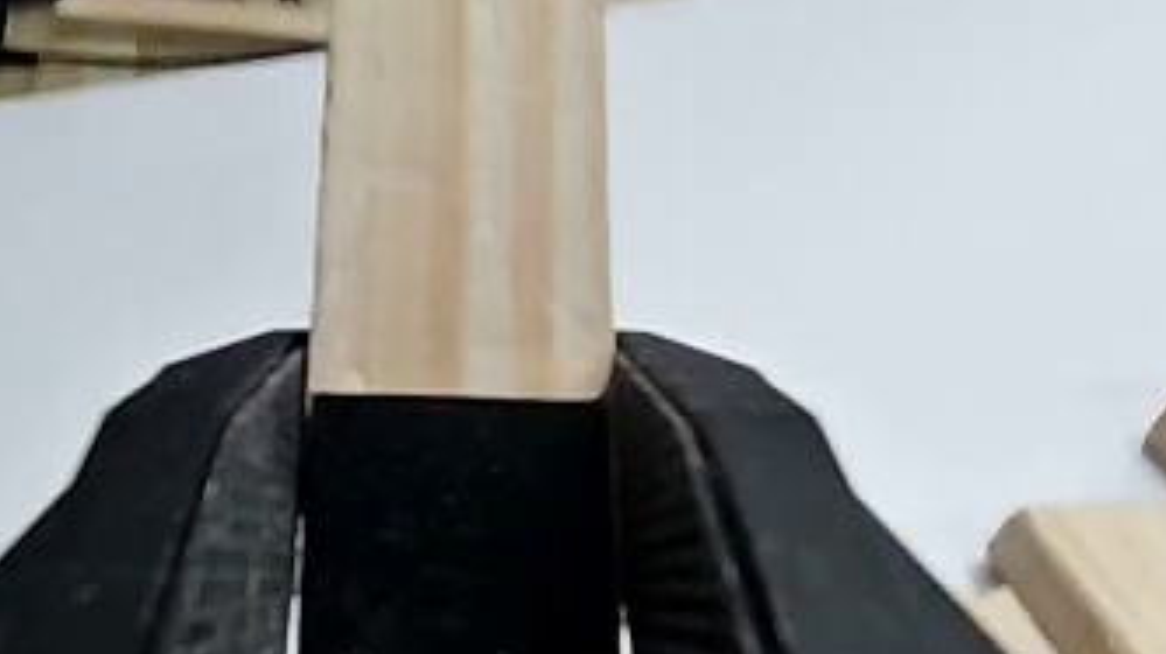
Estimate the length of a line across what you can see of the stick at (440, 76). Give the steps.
Physical size ~ 2.8 cm
Opposite edges: (327, 76), (604, 76)
Size in the image = 604 - 327 = 277 px
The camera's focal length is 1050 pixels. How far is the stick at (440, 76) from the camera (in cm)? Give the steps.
Depth = focal length * physical size / size in the image = 1050 * 2.8 / 277 = 10.6 cm
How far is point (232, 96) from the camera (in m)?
0.388
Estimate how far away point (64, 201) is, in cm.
34.4
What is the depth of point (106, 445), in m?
0.074
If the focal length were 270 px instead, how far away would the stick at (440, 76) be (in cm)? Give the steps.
Depth = focal length * physical size / size in the image = 270 * 2.8 / 277 = 2.7 cm
